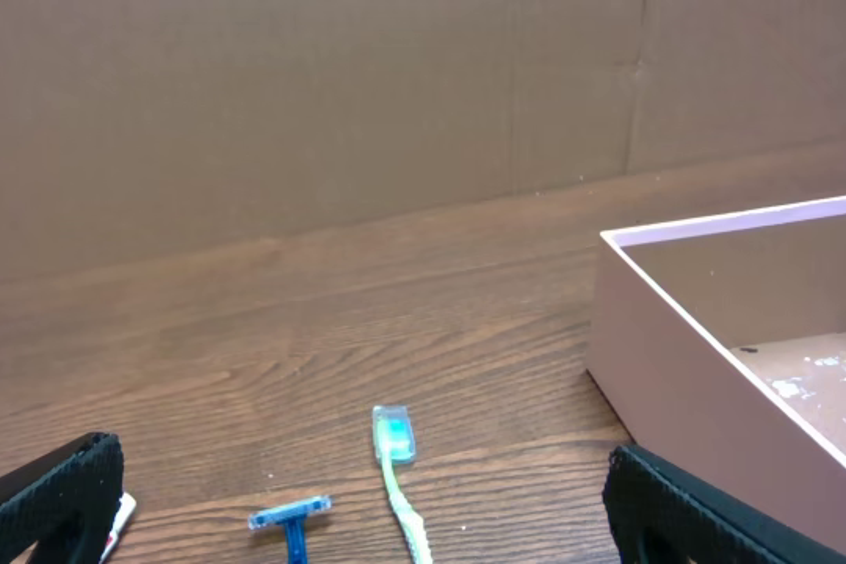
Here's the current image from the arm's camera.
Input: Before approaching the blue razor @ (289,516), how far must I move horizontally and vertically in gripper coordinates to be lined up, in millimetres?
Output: Left 37 millimetres, down 150 millimetres
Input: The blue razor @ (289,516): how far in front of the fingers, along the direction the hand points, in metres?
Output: 0.111 metres
